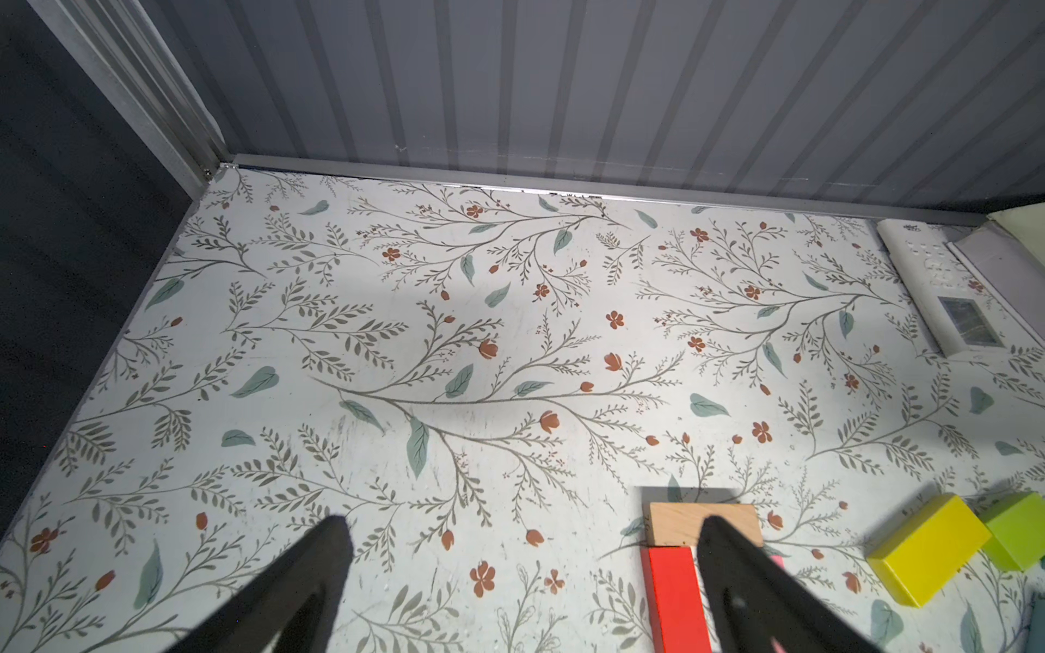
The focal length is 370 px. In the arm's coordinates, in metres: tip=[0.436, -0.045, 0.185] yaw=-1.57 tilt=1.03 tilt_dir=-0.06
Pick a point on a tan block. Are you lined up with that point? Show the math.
Tan block: pixel (672, 522)
Where the gripper would land, going straight down: (495, 553)
Gap right in the picture ≈ 0.117 m
Gap up in the picture ≈ 0.016 m
Picture right, in the arm's axes = (cos(yaw), sin(yaw)) = (cos(-1.57), sin(-1.57)) = (0.001, -1.000)
Picture up, in the arm's axes = (-sin(yaw), cos(yaw)) = (1.000, 0.001)
Move = gap right * picture right + gap up * picture up = 0.117 * (0.001, -1.000) + 0.016 * (1.000, 0.001) = (0.016, -0.117) m
Target = tip + move = (0.436, -0.045) + (0.016, -0.117) = (0.452, -0.162) m
Distance to move = sqrt(0.016^2 + (-0.117)^2) = 0.118 m
Lined up (within 0.02 m)? 0.118 >= 0.02, so no
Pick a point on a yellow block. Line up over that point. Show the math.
Yellow block: pixel (941, 536)
Where the gripper would land, going straight down: (495, 553)
Gap right in the picture ≈ 0.310 m
Gap up in the picture ≈ 0.009 m
Picture right, in the arm's axes = (cos(yaw), sin(yaw)) = (cos(-1.57), sin(-1.57)) = (0.001, -1.000)
Picture up, in the arm's axes = (-sin(yaw), cos(yaw)) = (1.000, 0.001)
Move = gap right * picture right + gap up * picture up = 0.310 * (0.001, -1.000) + 0.009 * (1.000, 0.001) = (0.009, -0.310) m
Target = tip + move = (0.436, -0.045) + (0.009, -0.310) = (0.445, -0.355) m
Distance to move = sqrt(0.009^2 + (-0.310)^2) = 0.310 m
Lined up before moving (within 0.02 m)? 0.310 >= 0.02, so no
